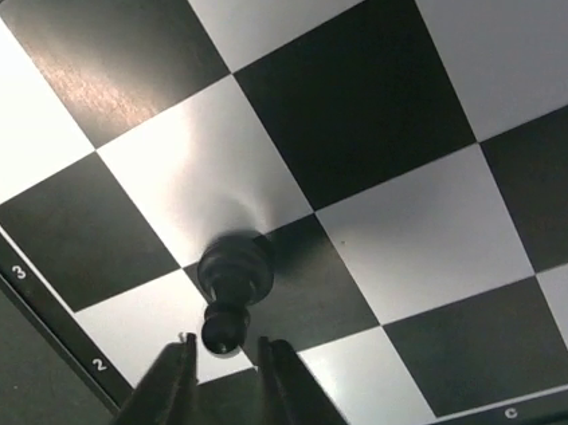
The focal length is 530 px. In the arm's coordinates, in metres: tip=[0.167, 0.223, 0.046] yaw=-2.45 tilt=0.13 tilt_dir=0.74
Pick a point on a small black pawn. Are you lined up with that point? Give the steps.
Small black pawn: pixel (234, 270)
Going straight down, the gripper lands at: (227, 366)
Error right in the image ≈ 0.000 m
Error up in the image ≈ 0.011 m
Image right, in the arm's axes = (cos(yaw), sin(yaw)) = (cos(-2.45), sin(-2.45)) = (-0.770, -0.638)
Image up, in the arm's axes = (-sin(yaw), cos(yaw)) = (0.638, -0.770)
Move = error right × image right + error up × image up = 0.000 × (-0.770, -0.638) + 0.011 × (0.638, -0.770) = (0.007, -0.008) m
Target = tip + move = (0.167, 0.223) + (0.007, -0.008) = (0.174, 0.215) m
Length of the move = √(0.007² + (-0.008)²) = 0.011 m
Lined up (within 0.02 m)? 0.011 < 0.02, so yes
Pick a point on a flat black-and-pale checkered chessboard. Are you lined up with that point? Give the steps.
Flat black-and-pale checkered chessboard: pixel (258, 10)
Going straight down, the gripper lands at: (227, 366)
Error right in the image ≈ 0.003 m
Error up in the image ≈ 0.060 m
Image right, in the arm's axes = (cos(yaw), sin(yaw)) = (cos(-2.45), sin(-2.45)) = (-0.770, -0.638)
Image up, in the arm's axes = (-sin(yaw), cos(yaw)) = (0.638, -0.770)
Move = error right × image right + error up × image up = 0.003 × (-0.770, -0.638) + 0.060 × (0.638, -0.770) = (0.036, -0.048) m
Target = tip + move = (0.167, 0.223) + (0.036, -0.048) = (0.203, 0.175) m
Length of the move = √(0.036² + (-0.048)²) = 0.060 m
Lined up (within 0.02 m)? 0.060 ≥ 0.02, so no
